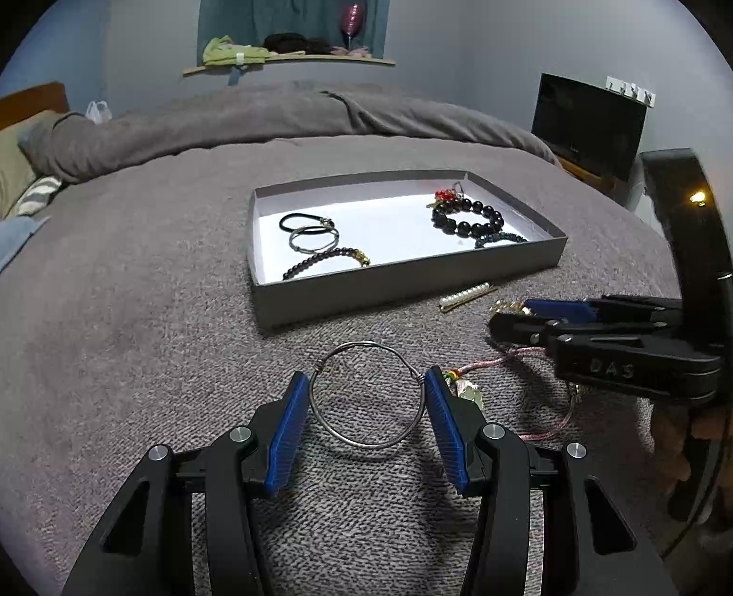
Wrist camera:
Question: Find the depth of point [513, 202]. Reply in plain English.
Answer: Along the camera's viewing axis, point [513, 202] is 314 mm out.

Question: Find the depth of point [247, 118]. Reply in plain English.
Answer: Along the camera's viewing axis, point [247, 118] is 601 mm out.

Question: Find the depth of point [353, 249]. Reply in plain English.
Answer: Along the camera's viewing axis, point [353, 249] is 253 mm out.

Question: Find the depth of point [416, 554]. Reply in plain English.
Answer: Along the camera's viewing axis, point [416, 554] is 84 mm out.

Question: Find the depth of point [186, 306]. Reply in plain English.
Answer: Along the camera's viewing axis, point [186, 306] is 196 mm out.

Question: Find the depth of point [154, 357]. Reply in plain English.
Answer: Along the camera's viewing axis, point [154, 357] is 156 mm out.

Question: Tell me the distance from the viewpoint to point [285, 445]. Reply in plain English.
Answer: Seen from the camera, point [285, 445] lies at a depth of 78 mm.

